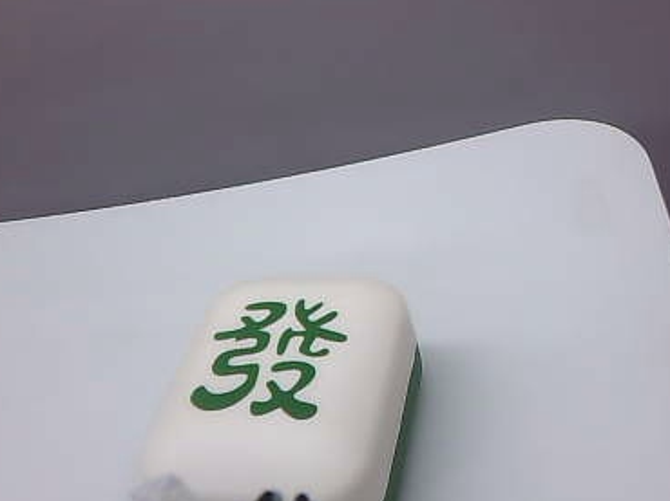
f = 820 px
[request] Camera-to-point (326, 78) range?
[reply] 82.9 cm
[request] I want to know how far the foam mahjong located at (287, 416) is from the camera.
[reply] 28.1 cm
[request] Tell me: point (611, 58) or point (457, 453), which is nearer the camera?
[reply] point (457, 453)
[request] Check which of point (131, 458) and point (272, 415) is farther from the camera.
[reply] point (131, 458)
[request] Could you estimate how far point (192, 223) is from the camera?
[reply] 48.1 cm
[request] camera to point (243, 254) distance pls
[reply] 44.9 cm
